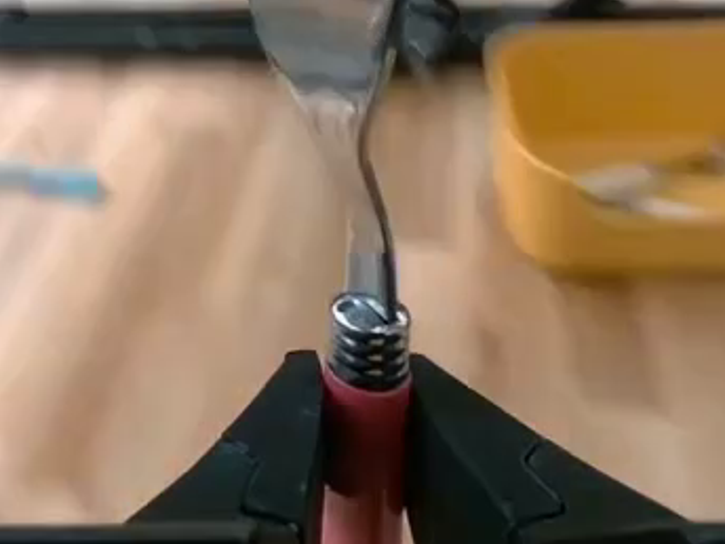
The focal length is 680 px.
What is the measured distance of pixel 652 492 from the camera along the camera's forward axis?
303mm

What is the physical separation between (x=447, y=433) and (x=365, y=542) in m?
0.026

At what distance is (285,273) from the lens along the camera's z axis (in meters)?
0.396

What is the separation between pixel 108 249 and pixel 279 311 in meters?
0.121

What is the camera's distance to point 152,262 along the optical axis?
402 mm

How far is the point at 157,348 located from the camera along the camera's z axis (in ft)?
1.173

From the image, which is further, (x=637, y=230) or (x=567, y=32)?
(x=567, y=32)

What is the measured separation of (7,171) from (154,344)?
20.9 cm

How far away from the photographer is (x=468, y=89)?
0.524 metres

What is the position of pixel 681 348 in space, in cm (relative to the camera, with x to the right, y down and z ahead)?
(15.9, 3.8, 35.6)

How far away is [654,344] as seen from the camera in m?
0.358

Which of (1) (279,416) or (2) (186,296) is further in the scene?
(2) (186,296)

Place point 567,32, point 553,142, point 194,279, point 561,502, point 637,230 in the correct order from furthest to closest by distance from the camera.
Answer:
point 553,142
point 567,32
point 194,279
point 637,230
point 561,502

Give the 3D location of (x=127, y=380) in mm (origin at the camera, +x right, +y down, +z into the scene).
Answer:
(-122, 56, 344)

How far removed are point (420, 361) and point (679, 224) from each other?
11.55 inches

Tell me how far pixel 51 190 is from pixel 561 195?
0.329m

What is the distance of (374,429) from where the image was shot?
90 millimetres

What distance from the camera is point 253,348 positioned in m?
0.358

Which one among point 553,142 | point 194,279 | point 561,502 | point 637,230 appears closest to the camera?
point 561,502

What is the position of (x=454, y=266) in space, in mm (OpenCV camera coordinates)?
(51, -3, 398)

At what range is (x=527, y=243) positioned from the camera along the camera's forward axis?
39.1 cm

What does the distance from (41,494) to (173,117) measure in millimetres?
304

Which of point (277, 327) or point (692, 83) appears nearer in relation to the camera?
point (277, 327)
